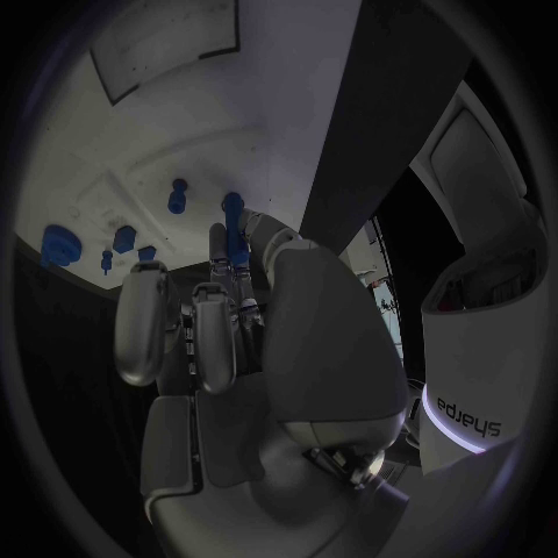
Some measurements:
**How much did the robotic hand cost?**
The photo can't tell us what the hand cost.

**How far is the spot at pixel (274, 164) from me, looking through this camera (cm)? A rough figure will do. Number only.**
12

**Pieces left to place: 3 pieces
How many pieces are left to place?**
3 pieces

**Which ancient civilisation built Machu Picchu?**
The Inca

**What's the distance to the blue peg near (177, 195) from the camera position (cm)? A rough figure will do. Number only.**
9

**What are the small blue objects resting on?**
They are on a pale, whitish table surface.

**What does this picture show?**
A fisheye view of a grey robotic hand reaching toward small blue objects on a pale surface, with a white robot arm part at the right.

**how far away is the blue peg near (177, 195) from the spot at pixel (372, 198)
Give it in cm. A rough figure will do. Number only.**
23

